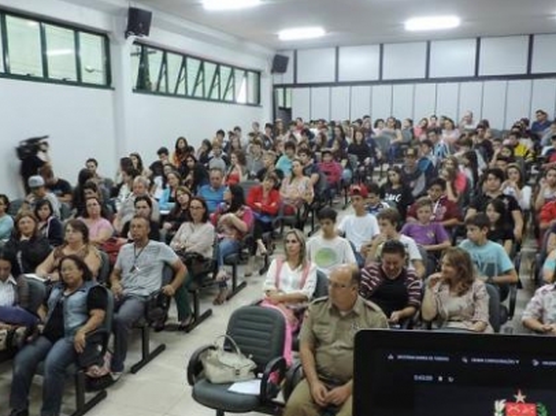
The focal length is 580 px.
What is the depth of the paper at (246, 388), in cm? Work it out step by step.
Edge pixels: (227, 389), (261, 390)
True size: about 19.4 cm
Size in pixels = sqrt((261 - 227)^2 + (390 - 389)^2) = 34 px
Distance = focal length * true size / size in pixels = 580 * 19.4 / 34 = 330.9 cm
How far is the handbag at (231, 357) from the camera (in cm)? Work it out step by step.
Edge pixels: (200, 362), (254, 362)
True size: about 32.1 cm
Size in pixels = 254 - 200 = 54 px
Distance = focal length * true size / size in pixels = 580 * 32.1 / 54 = 344.8 cm
